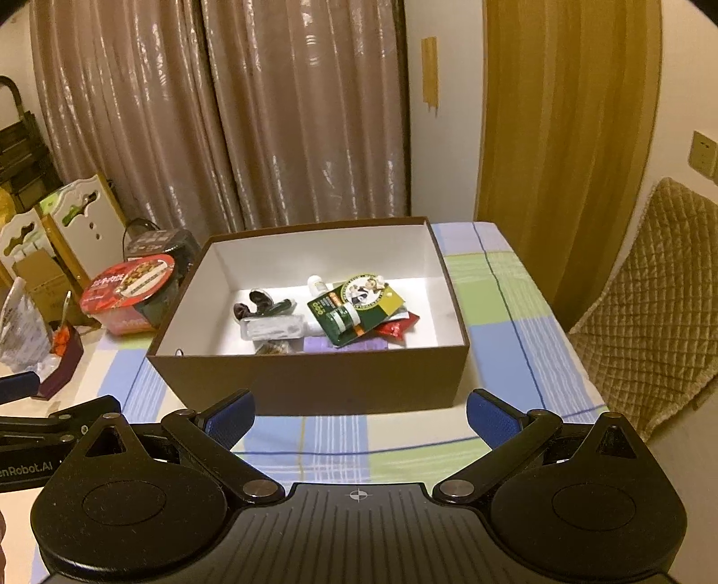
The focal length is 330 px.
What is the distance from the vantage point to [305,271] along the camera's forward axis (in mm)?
525

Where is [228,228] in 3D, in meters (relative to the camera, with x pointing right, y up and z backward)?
(-0.631, 0.396, -1.500)

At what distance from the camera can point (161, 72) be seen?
95.4cm

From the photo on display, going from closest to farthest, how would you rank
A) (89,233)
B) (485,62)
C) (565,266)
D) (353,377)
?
(353,377)
(485,62)
(565,266)
(89,233)

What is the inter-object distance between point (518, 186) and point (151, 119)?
1452 millimetres

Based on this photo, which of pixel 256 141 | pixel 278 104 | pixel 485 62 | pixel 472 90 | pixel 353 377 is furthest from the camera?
pixel 256 141

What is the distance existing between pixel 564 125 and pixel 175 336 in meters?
0.792

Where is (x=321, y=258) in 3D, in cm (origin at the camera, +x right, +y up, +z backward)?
(-5.7, 7.9, -50.8)

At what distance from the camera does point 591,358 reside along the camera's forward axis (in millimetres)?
784

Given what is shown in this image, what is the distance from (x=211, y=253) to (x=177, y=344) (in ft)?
0.557

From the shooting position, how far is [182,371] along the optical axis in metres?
0.321

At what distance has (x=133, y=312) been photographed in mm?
434

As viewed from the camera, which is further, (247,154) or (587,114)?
(247,154)

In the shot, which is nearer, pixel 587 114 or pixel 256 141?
pixel 587 114

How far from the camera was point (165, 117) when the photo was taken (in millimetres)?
1103

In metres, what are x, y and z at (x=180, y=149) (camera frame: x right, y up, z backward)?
(-0.803, 0.723, -1.231)

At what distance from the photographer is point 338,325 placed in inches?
16.26

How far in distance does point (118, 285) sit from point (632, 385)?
44.15 inches

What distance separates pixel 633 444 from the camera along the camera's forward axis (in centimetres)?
5.9

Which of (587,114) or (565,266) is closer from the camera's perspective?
(587,114)

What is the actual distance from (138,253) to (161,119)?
3.383ft

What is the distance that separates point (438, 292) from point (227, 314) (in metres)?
0.330

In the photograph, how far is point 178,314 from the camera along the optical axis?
381 mm
